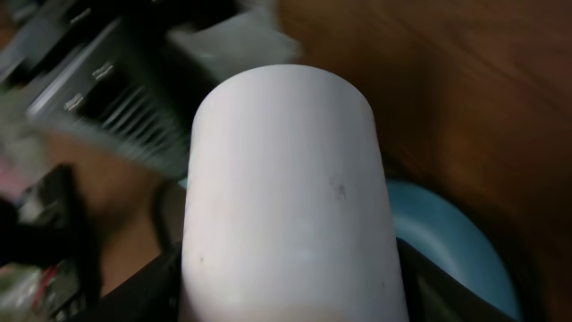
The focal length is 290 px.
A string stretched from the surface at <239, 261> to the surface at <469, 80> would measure 15 inches.
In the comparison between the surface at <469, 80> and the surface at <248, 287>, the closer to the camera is the surface at <248, 287>.
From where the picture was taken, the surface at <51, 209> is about 20 inches away.
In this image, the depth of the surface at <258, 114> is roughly 4 inches.
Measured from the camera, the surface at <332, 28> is 19 inches away.
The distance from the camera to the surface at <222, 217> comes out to 3 inches.
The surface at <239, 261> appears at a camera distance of 3 inches.
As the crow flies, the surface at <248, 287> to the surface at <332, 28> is 19 inches.
